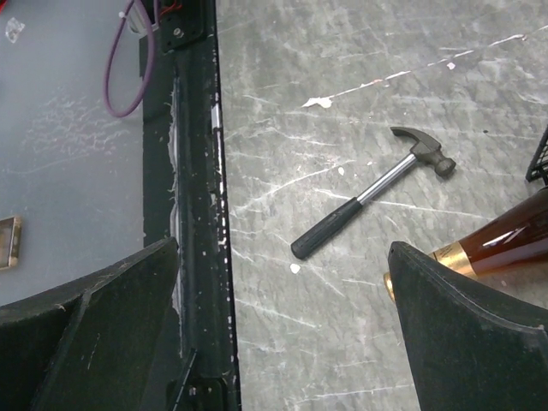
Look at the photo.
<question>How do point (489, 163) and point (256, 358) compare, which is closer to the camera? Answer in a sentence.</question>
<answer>Point (489, 163) sits closer.</answer>
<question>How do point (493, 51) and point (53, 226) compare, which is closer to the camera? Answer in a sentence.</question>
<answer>Point (493, 51) sits closer.</answer>
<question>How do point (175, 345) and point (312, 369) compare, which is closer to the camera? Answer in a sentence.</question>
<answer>Point (312, 369) sits closer.</answer>
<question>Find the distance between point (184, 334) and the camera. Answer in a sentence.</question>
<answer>I'd estimate 407 millimetres.</answer>
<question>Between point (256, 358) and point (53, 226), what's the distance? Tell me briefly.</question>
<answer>Straight line: 369 millimetres.</answer>
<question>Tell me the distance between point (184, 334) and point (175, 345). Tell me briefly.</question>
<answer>approx 15 millimetres</answer>
